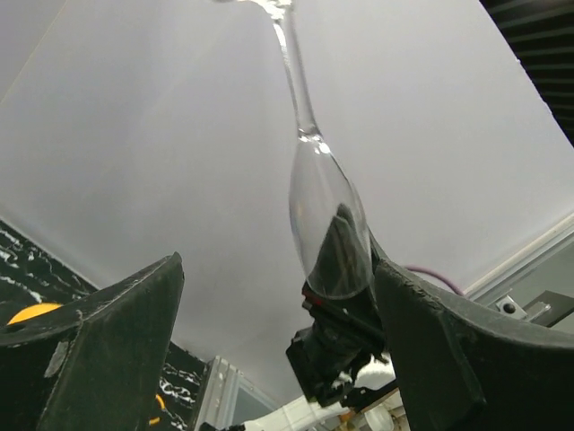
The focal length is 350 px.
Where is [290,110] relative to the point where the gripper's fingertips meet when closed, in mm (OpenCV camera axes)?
(21, -225, 530)

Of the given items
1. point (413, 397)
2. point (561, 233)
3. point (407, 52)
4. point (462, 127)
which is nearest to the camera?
point (413, 397)

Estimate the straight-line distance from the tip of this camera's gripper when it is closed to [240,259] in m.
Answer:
0.673

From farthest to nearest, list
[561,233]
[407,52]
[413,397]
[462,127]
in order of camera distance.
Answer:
[561,233] > [462,127] > [407,52] > [413,397]

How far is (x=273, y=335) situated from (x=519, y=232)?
0.626 metres

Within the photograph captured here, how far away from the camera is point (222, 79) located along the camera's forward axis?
66.4 cm

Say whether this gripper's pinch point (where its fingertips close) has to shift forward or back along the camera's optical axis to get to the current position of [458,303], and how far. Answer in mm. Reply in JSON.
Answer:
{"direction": "back", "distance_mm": 57}

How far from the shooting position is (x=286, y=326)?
2.908 ft

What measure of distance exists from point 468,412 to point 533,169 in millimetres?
823

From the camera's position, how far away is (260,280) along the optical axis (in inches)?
32.77

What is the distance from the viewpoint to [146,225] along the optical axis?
79.1 centimetres

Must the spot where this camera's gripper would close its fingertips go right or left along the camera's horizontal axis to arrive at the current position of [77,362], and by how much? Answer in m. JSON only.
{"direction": "left", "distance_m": 0.041}

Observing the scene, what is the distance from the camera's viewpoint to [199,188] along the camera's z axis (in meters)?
0.753

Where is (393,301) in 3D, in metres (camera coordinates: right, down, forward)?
(0.039, 0.028, 0.120)

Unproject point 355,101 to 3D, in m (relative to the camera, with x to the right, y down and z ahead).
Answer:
(0.142, -0.220, 0.662)

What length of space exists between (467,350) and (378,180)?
2.234ft

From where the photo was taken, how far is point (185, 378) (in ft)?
2.672

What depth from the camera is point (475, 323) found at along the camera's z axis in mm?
77

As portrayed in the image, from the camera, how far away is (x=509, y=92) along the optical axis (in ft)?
2.153

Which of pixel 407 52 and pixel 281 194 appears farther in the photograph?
pixel 281 194

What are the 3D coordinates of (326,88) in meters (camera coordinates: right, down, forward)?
(0.087, -0.241, 0.654)

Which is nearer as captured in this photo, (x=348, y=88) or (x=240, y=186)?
(x=348, y=88)

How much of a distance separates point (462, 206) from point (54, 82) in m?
0.880

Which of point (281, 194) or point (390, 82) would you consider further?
point (281, 194)

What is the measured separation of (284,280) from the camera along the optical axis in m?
0.829

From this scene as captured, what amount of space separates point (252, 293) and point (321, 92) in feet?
1.570

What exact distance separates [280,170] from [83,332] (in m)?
0.664
